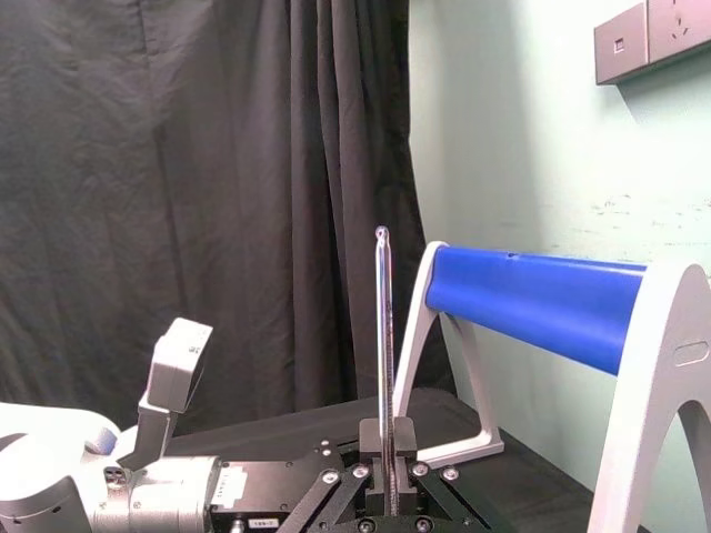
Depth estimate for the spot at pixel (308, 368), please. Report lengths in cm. about 102.0 centimetres
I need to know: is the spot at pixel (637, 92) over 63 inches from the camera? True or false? false
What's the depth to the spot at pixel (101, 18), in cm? about 110.8 centimetres
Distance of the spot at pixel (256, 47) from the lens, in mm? about 1104 millimetres
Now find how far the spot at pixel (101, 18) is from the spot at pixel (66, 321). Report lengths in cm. about 80.5 centimetres
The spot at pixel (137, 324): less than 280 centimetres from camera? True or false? true
